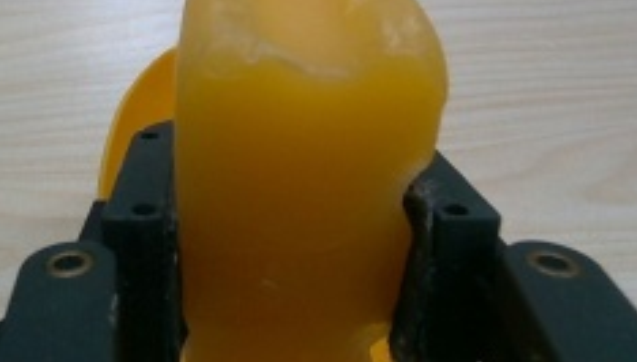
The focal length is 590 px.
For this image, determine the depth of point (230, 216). 0.075 meters
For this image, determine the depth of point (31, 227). 0.189 meters
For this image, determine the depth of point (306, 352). 0.090 meters
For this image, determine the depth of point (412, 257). 0.083 meters
